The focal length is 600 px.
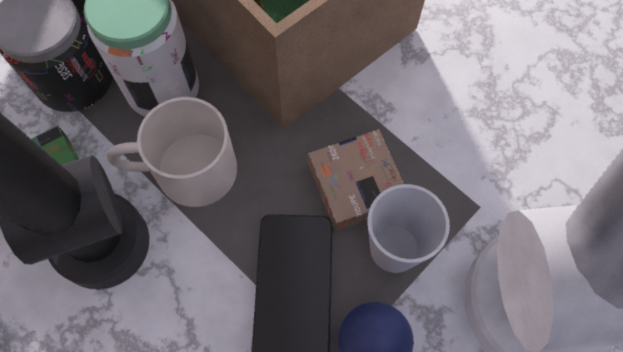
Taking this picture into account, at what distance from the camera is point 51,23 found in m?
0.56

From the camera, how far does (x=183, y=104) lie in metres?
0.57

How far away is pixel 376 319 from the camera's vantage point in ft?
1.66

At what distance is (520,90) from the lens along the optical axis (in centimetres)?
66.4

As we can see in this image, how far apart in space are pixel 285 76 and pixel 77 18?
0.20m

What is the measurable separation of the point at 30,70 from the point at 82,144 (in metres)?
0.10

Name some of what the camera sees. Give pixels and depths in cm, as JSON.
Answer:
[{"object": "jar", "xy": [51, 47], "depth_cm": 55.0}, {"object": "box", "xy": [353, 176], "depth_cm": 59.1}, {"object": "mug", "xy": [183, 151], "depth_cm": 62.7}]

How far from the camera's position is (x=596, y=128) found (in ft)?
2.12

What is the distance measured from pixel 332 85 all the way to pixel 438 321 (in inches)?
10.47

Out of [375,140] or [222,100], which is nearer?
[375,140]

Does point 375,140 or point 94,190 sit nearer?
point 94,190

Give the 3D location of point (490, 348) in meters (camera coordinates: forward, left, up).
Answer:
(0.542, -0.163, -0.157)

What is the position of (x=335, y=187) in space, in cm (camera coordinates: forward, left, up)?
(58.7, -2.3, -1.1)

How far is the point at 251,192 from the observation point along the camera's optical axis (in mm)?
615

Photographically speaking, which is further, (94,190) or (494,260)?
(494,260)

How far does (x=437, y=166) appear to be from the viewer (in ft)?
2.07

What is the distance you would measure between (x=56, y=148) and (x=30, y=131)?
60mm

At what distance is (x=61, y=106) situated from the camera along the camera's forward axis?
631 mm
